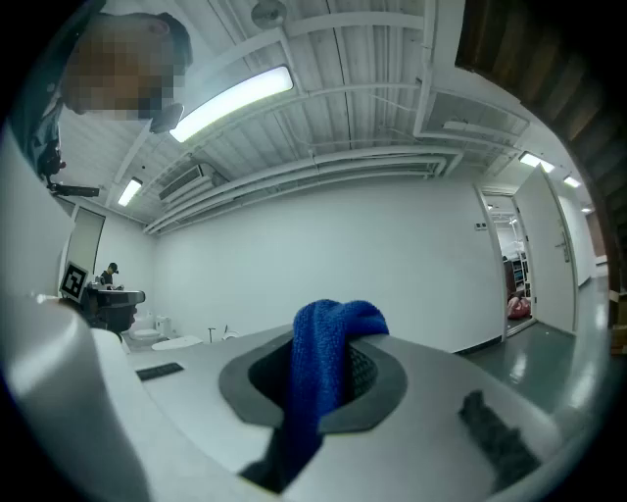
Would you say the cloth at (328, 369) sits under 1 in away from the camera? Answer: no
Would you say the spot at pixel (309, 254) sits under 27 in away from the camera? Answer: no
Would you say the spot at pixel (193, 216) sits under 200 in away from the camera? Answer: yes
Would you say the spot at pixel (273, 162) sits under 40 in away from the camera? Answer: no
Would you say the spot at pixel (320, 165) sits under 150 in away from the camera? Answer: yes
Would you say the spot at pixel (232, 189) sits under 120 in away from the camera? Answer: yes
